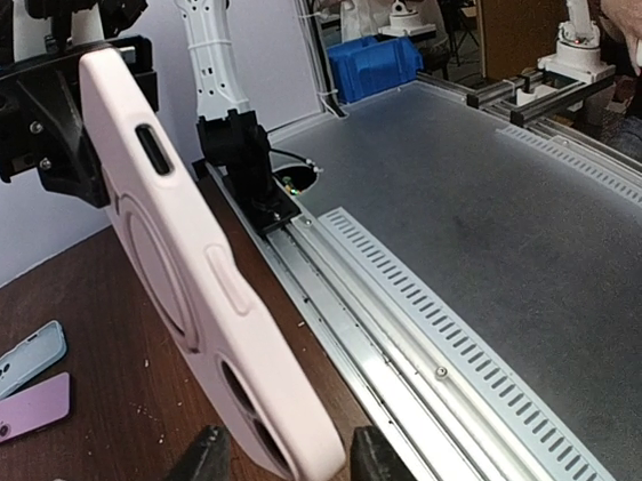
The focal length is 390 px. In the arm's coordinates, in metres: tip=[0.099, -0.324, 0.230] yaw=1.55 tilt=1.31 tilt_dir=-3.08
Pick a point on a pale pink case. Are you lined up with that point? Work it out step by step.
Pale pink case: at (242, 361)
Spot straight below the gripper: (290, 444)
Error right in the picture ≈ -0.002 m
Error up in the picture ≈ 0.009 m
Picture right, in the arm's axes = (cos(yaw), sin(yaw)) = (cos(1.55), sin(1.55)) = (0.021, 1.000)
Picture up, in the arm's axes = (-sin(yaw), cos(yaw)) = (-1.000, 0.021)
Move = error right × picture right + error up × picture up = -0.002 × (0.021, 1.000) + 0.009 × (-1.000, 0.021) = (-0.009, -0.002) m
New position = tip + move = (0.099, -0.324) + (-0.009, -0.002) = (0.090, -0.326) m
Distance to move = √((-0.009)² + (-0.002)²) = 0.009 m
Lined up (within 0.02 m)? 0.009 < 0.02, so yes
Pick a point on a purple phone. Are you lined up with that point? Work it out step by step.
Purple phone: at (41, 405)
Spot straight below the gripper: (290, 444)
Error right in the picture ≈ -0.381 m
Error up in the picture ≈ 0.128 m
Picture right, in the arm's axes = (cos(yaw), sin(yaw)) = (cos(1.55), sin(1.55)) = (0.021, 1.000)
Picture up, in the arm's axes = (-sin(yaw), cos(yaw)) = (-1.000, 0.021)
Move = error right × picture right + error up × picture up = -0.381 × (0.021, 1.000) + 0.128 × (-1.000, 0.021) = (-0.136, -0.378) m
New position = tip + move = (0.099, -0.324) + (-0.136, -0.378) = (-0.037, -0.702) m
Distance to move = √((-0.136)² + (-0.378)²) = 0.402 m
Lined up (within 0.02 m)? 0.402 ≥ 0.02, so no
